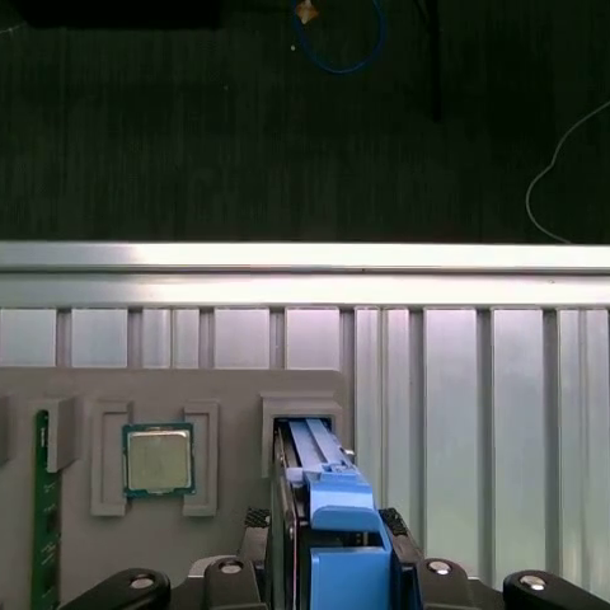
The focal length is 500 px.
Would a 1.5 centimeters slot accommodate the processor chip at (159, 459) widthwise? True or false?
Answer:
false
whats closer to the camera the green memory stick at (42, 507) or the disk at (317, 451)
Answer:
the disk
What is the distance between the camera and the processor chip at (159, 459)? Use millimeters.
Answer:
257 millimeters
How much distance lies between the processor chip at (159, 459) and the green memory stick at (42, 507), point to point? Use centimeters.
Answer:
6.1 centimeters
